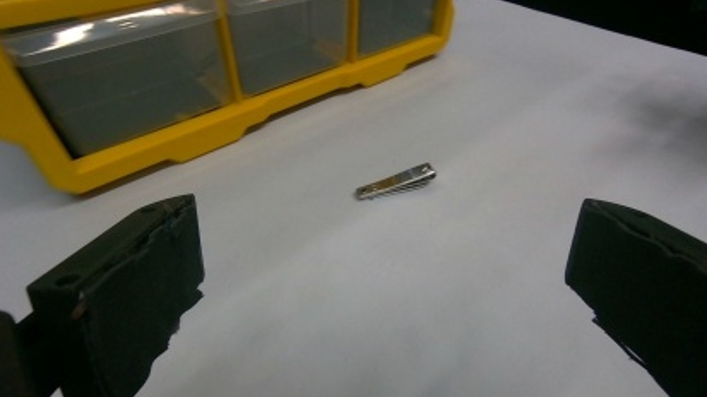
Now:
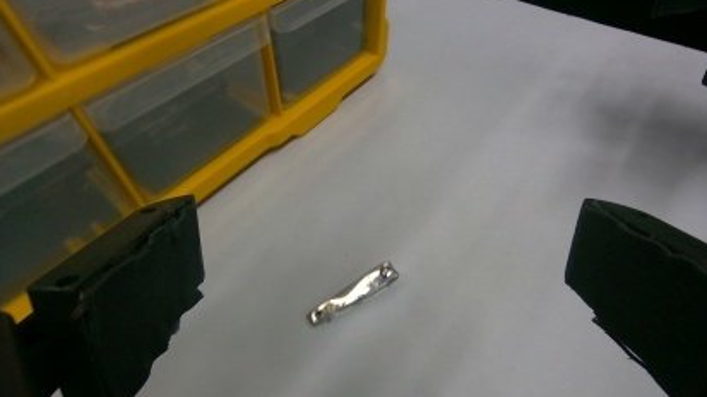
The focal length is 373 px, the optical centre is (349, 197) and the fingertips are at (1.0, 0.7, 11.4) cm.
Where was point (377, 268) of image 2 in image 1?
[418, 169]
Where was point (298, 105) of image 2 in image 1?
[369, 59]
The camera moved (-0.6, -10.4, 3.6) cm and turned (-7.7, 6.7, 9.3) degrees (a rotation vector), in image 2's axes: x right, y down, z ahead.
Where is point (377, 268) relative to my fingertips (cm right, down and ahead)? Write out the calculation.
Same point in image 1: (418, 169)
Lens distortion: small
With the camera's turn undone = (418, 169) rotated by (7.7, -6.7, -9.3) degrees = (365, 111)
Disparity in y = 111 - 268 = -157 px
Pixels from centre = 111 - 197 = -86 px
Depth = (focal length × move down - pixels from centre × move ahead) / disparity = (373 × (-10.4) - (-86) × 3.6) / (-157) = (-3879.2 - (-309.6)) / (-157) = -3569.6 / (-157) = 22.7 cm
Right of the camera = (x - centre x) × depth / focal length = (377 - 349) × 22.7 / 373 = 1.7 cm
Down from the camera = (y - centre y) × depth / focal length = (268 - 197) × 22.7 / 373 = 4.3 cm
Offset = (right, down, depth) - fingertips = (1.7, 4.3, 22.7) - (1.0, 0.7, 11.4) = (0.7, 3.6, 11.3) cm
Between the fingers? no
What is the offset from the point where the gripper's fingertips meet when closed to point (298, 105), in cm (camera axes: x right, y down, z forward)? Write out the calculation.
Same point in image 1: (369, 59)
Lens distortion: small
With the camera's turn undone = (369, 59) rotated by (7.7, -6.7, -9.3) degrees = (297, 0)
Disparity in y = 0 - 105 = -105 px
Pixels from centre = 0 - 197 = -197 px
Depth = (focal length × move down - pixels from centre × move ahead) / disparity = (373 × (-10.4) - (-197) × 3.6) / (-105) = (-3879.2 - (-709.2)) / (-105) = -3170 / (-105) = 30.2 cm
Right of the camera = (x - centre x) × depth / focal length = (298 - 349) × 30.2 / 373 = -4.1 cm
Down from the camera = (y - centre y) × depth / focal length = (105 - 197) × 30.2 / 373 = -7.4 cm
Offset = (right, down, depth) - fingertips = (-4.1, -7.4, 30.2) - (1.0, 0.7, 11.4) = (-5.1, -8.1, 18.8) cm
Between the fingers? no
